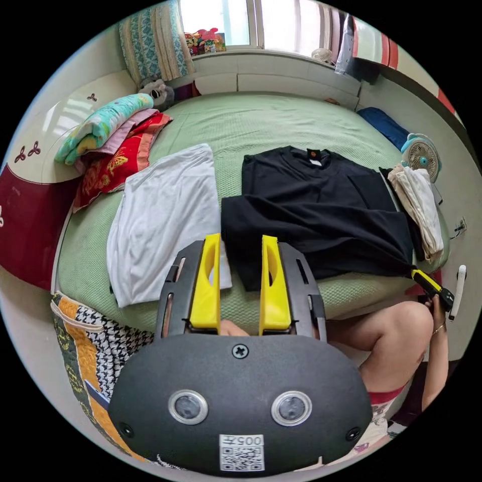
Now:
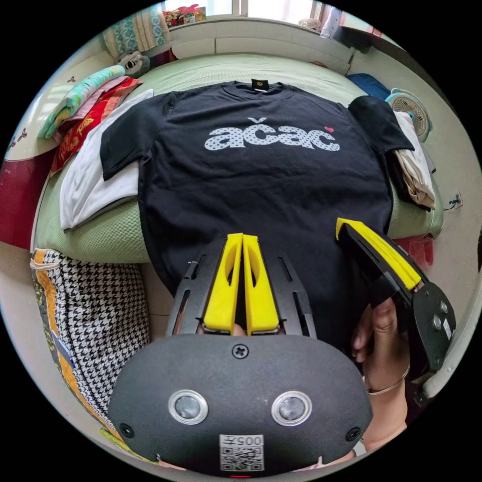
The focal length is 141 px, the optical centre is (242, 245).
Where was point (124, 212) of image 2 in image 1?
hidden
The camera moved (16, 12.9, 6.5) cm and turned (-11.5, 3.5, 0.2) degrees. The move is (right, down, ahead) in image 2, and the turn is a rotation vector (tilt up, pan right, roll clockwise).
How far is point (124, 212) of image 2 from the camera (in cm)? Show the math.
In image 1: hidden, so can't triangulate
Estimated depth: about 22.0 cm
